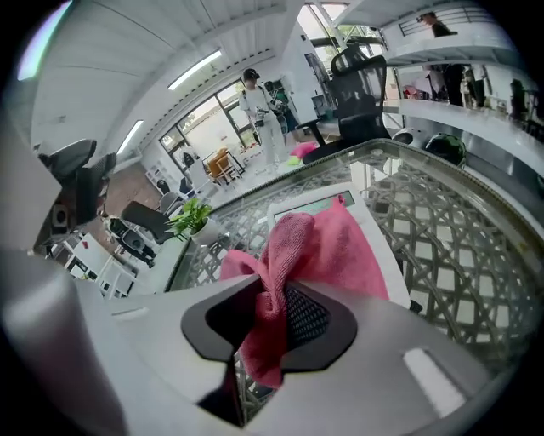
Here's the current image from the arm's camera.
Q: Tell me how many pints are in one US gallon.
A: 8 pints
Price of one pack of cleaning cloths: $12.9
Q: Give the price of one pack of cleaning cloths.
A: $12.9
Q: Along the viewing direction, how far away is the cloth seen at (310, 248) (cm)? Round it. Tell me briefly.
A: Depth: 10 cm.
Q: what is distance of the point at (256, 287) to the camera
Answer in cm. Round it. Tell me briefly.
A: 9 cm or so.
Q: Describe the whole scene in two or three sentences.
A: A gripper holds a pinkish-red cloth above a glass-topped table with a lattice pattern beneath it. Behind the table are a black mesh chair, a potted green plant and a person in light clothing. The room is bright, with long ceiling lights, large windows and white shelving on the right.
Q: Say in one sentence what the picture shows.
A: A wide-angle view from a gripper shows it grasping a pinkish-red cloth over a glass table in a bright, busy room.
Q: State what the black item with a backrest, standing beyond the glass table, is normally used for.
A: Sitting on
